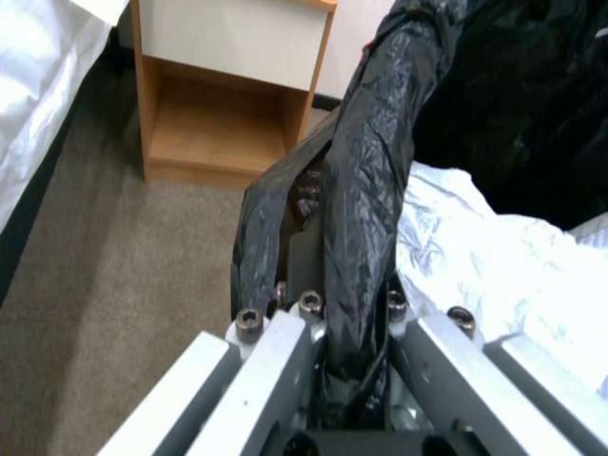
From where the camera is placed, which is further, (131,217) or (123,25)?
(123,25)

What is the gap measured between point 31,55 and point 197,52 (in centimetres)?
36.1

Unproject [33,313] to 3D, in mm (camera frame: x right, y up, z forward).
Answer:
(-510, -124, 576)

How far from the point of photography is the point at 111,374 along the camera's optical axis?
0.567m

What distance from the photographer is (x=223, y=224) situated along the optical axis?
0.814 m

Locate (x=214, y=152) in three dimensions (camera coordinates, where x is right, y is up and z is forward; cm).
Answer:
(-24.2, 15.1, 83.8)

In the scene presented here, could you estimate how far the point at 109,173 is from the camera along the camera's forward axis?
2.554 ft

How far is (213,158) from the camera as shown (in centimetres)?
82.7

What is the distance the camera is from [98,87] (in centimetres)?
91.6

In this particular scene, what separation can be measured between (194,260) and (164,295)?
0.093 metres

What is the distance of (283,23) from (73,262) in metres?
0.575

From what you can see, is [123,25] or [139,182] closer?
[139,182]

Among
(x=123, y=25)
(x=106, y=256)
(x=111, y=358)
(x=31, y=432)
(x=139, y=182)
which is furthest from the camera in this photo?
(x=123, y=25)

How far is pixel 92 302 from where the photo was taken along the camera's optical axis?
2.029 ft

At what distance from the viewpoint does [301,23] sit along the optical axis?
0.631 metres

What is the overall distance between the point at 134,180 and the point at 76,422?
43.9 centimetres

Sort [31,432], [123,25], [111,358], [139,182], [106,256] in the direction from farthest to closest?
[123,25] → [139,182] → [106,256] → [111,358] → [31,432]

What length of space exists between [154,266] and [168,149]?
0.781ft

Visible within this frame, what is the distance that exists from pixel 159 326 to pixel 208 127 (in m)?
0.440

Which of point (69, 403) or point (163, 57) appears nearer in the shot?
point (69, 403)

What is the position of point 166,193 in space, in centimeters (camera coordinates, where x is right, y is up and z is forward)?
(-35.7, 6.4, 80.4)

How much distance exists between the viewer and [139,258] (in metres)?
0.693

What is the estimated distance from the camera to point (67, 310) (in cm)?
59.6
